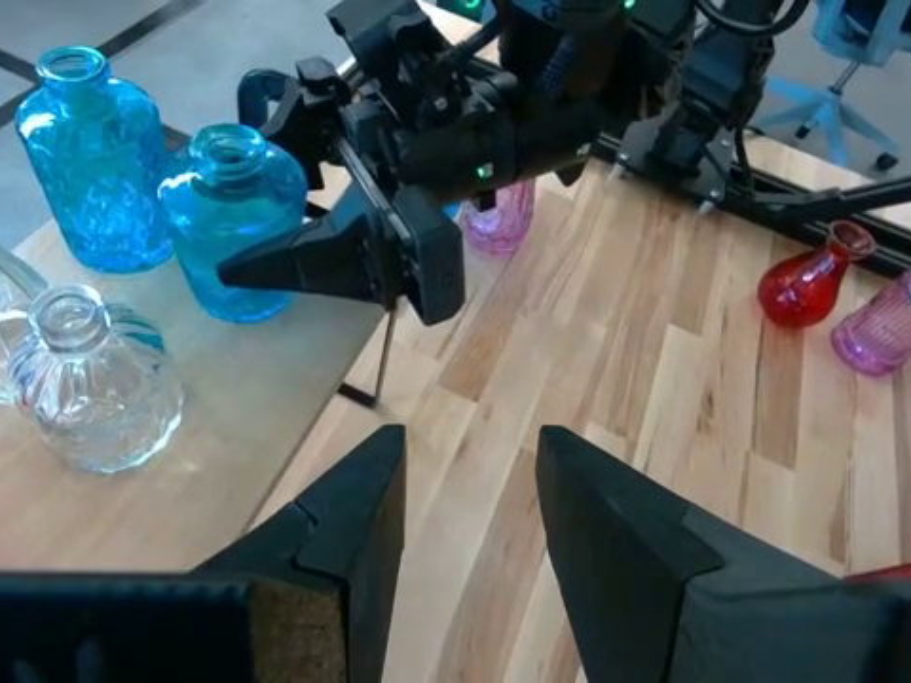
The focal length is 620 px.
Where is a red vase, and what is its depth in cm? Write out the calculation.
Pixel: (798, 285)
Edge pixels: (798, 255), (838, 295)
Span in the image = √((838 − 798)² + (295 − 255)²) = 57 px
Actual span ≈ 5.2 cm
Depth = focal length × actual span ÷ span in the image = 620 × 5.2 ÷ 57 = 56.6 cm
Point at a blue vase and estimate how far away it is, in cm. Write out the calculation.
Pixel: (90, 129)
Edge pixels: (57, 50), (150, 266)
Span in the image = √((150 − 57)² + (266 − 50)²) = 235 px
Actual span ≈ 10.9 cm
Depth = focal length × actual span ÷ span in the image = 620 × 10.9 ÷ 235 = 28.8 cm
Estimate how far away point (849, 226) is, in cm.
55.9
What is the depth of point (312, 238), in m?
0.27
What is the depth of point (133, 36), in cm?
212.3
